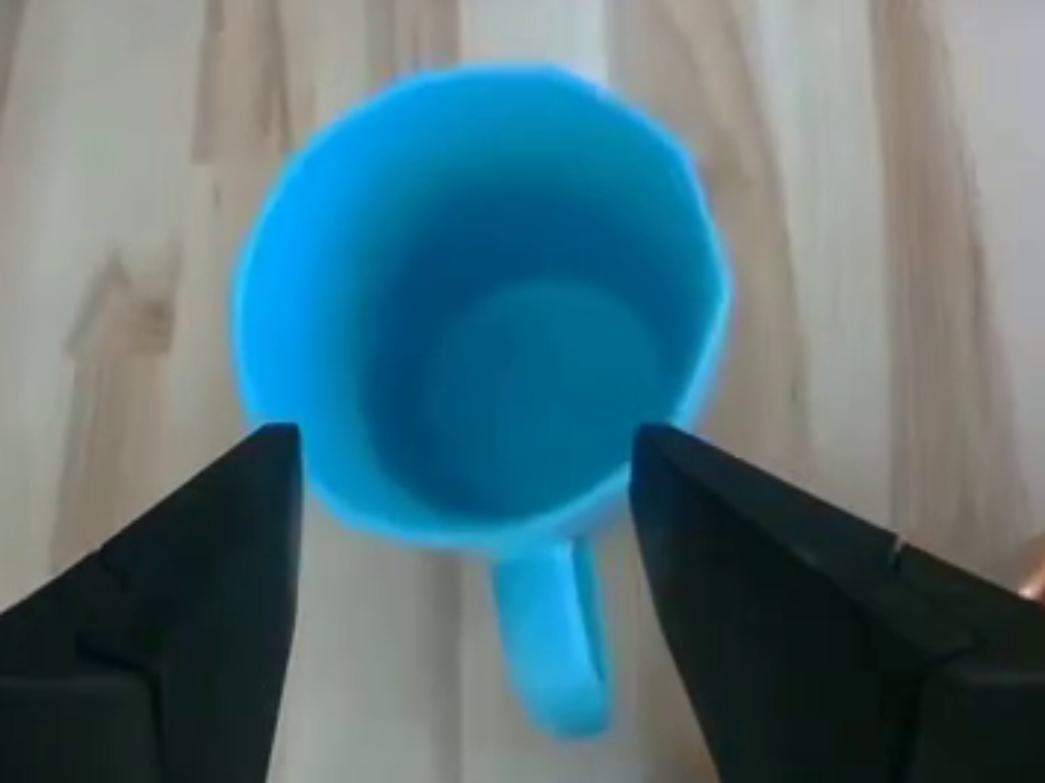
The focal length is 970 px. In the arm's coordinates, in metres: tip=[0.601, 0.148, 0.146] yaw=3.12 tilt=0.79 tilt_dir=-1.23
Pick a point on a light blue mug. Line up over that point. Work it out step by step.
Light blue mug: pixel (476, 305)
Going straight down, the gripper lands at: (565, 519)
Error right in the picture ≈ -0.033 m
Error up in the picture ≈ 0.066 m
Picture right, in the arm's axes = (cos(yaw), sin(yaw)) = (cos(3.12), sin(3.12)) = (-1.000, 0.022)
Picture up, in the arm's axes = (-sin(yaw), cos(yaw)) = (-0.022, -1.000)
Move = error right × picture right + error up × picture up = -0.033 × (-1.000, 0.022) + 0.066 × (-0.022, -1.000) = (0.032, -0.067) m
Target = tip + move = (0.601, 0.148) + (0.032, -0.067) = (0.633, 0.081) m
Distance to move = √(0.032² + (-0.067)²) = 0.074 m
Lined up before the move (within 0.02 m)? 0.074 ≥ 0.02, so no
